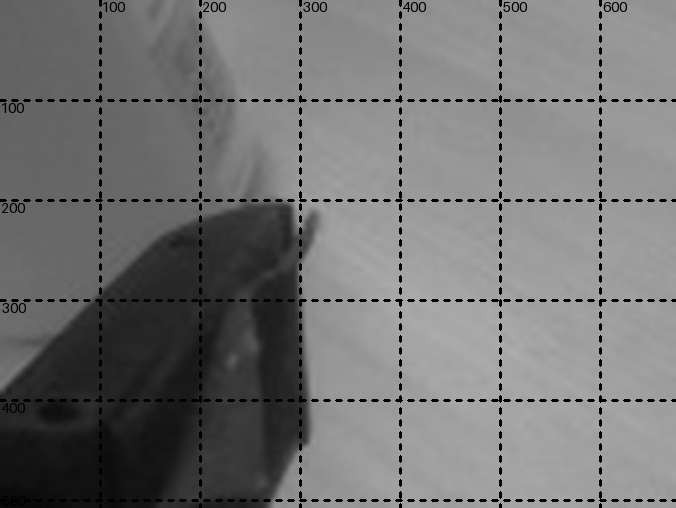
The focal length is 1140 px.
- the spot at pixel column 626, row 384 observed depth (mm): 185
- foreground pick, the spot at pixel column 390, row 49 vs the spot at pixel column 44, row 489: spot at pixel column 44, row 489
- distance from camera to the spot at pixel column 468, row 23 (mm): 253
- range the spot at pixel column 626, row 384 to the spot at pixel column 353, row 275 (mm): 57
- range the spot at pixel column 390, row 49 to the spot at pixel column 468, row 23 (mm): 18
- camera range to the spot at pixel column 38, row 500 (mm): 72
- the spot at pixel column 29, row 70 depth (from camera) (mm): 181
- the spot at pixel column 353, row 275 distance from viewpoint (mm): 217
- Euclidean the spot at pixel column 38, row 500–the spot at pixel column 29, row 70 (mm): 119
